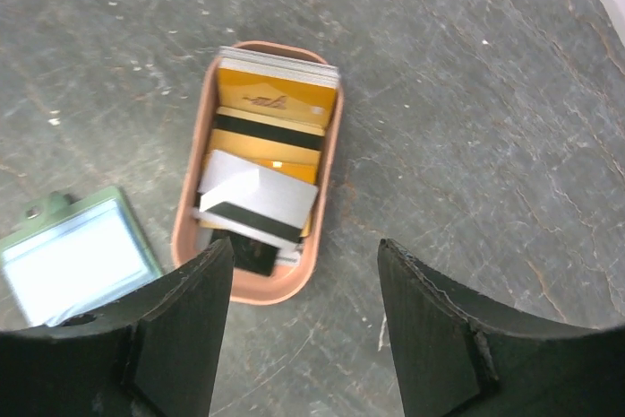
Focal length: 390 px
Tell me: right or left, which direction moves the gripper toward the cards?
left
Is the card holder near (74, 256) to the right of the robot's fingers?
no
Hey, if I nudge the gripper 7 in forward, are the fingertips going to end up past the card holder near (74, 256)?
yes
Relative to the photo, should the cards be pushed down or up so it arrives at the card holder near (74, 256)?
down
